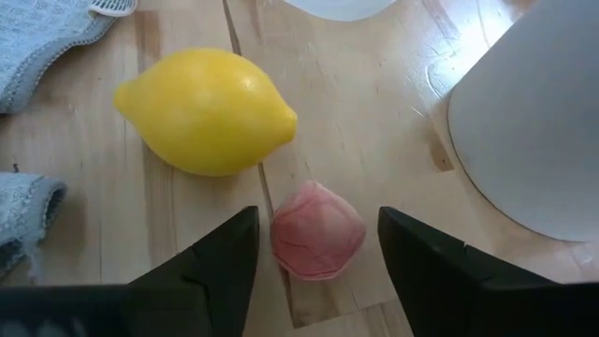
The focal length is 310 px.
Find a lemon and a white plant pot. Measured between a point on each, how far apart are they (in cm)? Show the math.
Lemon: pixel (203, 110), depth ≈ 9.2 cm
White plant pot: pixel (533, 131), depth ≈ 10.8 cm
Offset across the image ≈ 11.3 cm
Depth offset = 10.8 - 9.2 = 1.6 cm
Straight-line distance = √(offset across the image² + depth offset²) = √(11.3² + 1.6²) = 11.4 cm
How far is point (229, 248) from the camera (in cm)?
7.3
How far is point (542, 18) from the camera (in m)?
0.104
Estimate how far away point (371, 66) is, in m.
0.157
